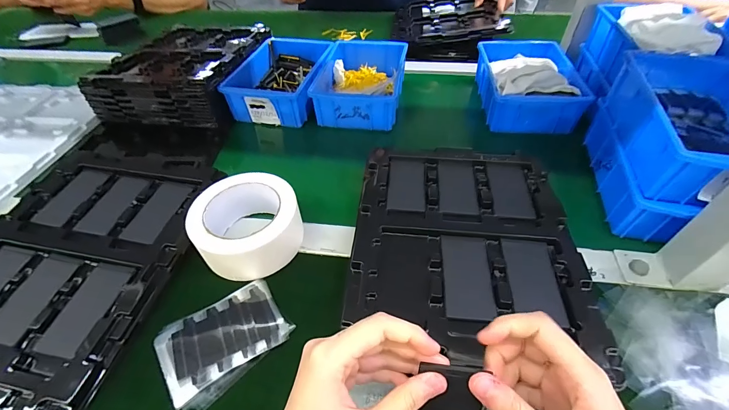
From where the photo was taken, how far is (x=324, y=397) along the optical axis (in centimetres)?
18.6

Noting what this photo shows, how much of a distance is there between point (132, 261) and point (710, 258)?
21.97 inches

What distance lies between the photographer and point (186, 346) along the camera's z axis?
30.9 centimetres

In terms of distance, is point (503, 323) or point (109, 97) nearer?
point (503, 323)

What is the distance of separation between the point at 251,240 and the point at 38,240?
0.258 meters

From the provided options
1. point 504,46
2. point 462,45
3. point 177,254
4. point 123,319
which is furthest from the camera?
point 462,45

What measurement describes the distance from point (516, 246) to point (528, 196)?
8.0 cm

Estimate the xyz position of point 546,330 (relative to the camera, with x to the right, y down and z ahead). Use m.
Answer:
(0.109, 0.075, 0.202)

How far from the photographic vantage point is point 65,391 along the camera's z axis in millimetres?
276

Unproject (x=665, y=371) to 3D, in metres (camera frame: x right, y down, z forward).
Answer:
(0.255, 0.141, 0.284)

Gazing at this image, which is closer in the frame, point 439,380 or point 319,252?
point 439,380

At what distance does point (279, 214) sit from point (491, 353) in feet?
0.769

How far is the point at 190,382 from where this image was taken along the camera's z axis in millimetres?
287

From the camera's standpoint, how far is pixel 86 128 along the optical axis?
58.1cm

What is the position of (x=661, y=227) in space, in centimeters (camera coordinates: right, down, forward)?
(31.2, 2.4, 35.3)

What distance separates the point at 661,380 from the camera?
0.280 m

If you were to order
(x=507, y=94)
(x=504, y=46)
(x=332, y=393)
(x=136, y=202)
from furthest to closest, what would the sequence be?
(x=504, y=46) > (x=507, y=94) > (x=136, y=202) > (x=332, y=393)

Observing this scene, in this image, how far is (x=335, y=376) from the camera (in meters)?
0.190

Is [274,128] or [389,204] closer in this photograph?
[389,204]

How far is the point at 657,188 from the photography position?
0.325 meters

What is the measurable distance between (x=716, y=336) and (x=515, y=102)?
1.120 feet

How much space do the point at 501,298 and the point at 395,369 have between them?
0.412ft

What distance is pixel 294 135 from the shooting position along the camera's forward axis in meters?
0.576
